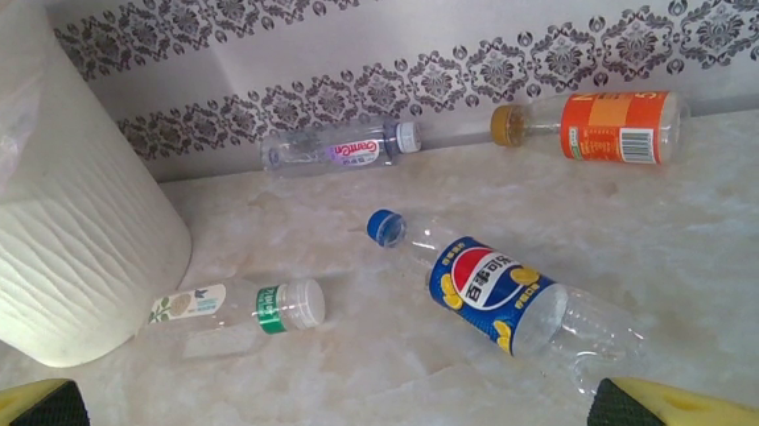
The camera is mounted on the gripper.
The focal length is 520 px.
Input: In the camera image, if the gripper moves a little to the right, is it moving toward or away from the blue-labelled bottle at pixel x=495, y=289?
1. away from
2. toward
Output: 2
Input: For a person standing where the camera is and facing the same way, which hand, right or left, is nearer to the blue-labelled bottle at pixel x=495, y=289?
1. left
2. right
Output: 2
